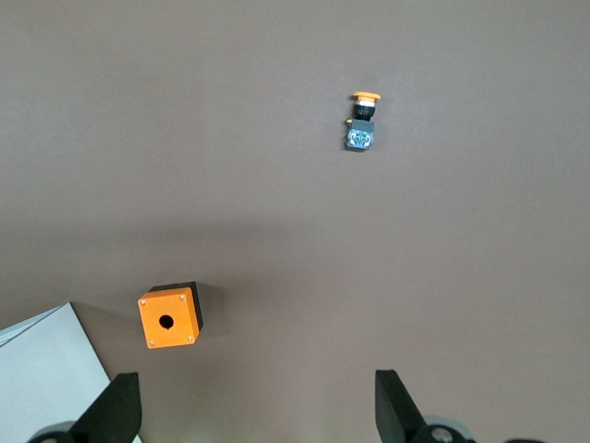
how about the point at 175,210, is it farther than 400 mm from the camera
=> yes
the depth at the point at 474,10?
=> 563 mm
How much distance separates the camera from the point at 33,303?
=> 637 mm
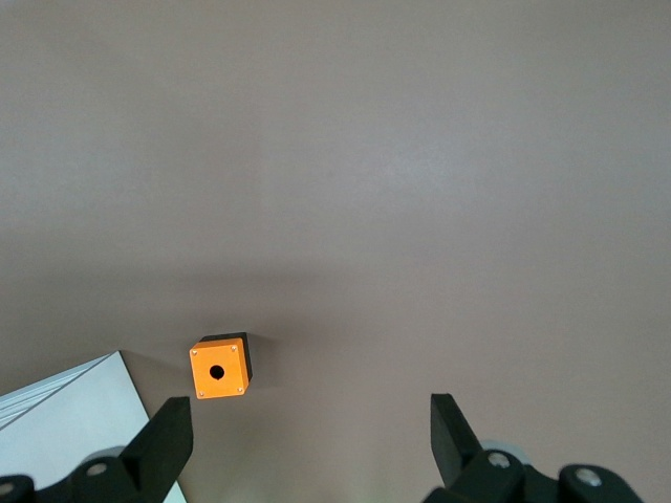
how about the point at 171,350, is it farther than 2000 mm from the camera
=> no
the depth at the point at 133,49?
=> 602 mm
How much distance separates the camera from the point at 279,105?
=> 610 mm
